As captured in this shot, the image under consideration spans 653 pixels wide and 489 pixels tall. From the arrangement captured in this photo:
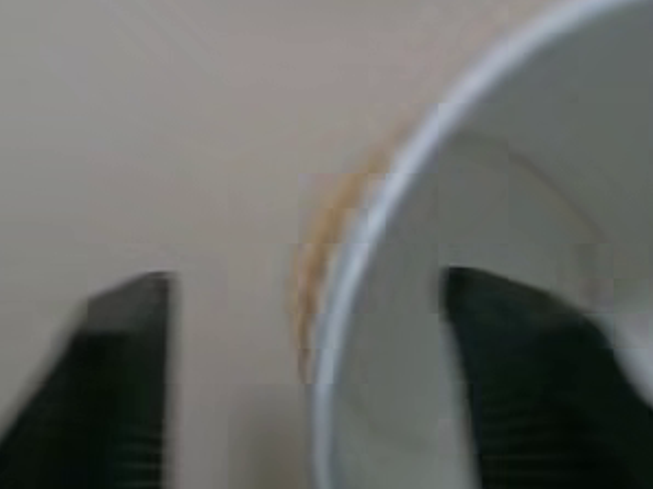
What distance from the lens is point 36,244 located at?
0.144 m

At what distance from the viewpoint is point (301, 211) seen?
155mm

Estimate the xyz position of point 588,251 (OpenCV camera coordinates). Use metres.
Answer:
(0.042, 0.001, 0.146)

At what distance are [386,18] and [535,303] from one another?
0.088m

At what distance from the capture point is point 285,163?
15.6 cm

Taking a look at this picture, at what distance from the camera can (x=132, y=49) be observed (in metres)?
0.150

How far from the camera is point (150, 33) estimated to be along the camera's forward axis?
15.1cm

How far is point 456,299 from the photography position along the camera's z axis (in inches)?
3.69

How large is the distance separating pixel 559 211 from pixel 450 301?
0.053 meters

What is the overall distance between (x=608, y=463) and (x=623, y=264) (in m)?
0.081

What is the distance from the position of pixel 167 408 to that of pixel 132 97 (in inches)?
3.22

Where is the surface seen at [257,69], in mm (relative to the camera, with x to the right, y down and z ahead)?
(-13, -31, 155)

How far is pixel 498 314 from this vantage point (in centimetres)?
8.8

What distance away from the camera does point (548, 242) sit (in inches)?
5.69

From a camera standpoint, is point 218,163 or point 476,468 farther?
point 218,163

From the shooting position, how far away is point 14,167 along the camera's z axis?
144 millimetres

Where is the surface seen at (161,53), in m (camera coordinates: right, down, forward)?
(-0.029, -0.034, 0.151)

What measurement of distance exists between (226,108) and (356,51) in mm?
26

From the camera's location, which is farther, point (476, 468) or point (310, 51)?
point (310, 51)

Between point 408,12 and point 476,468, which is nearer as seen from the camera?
point 476,468
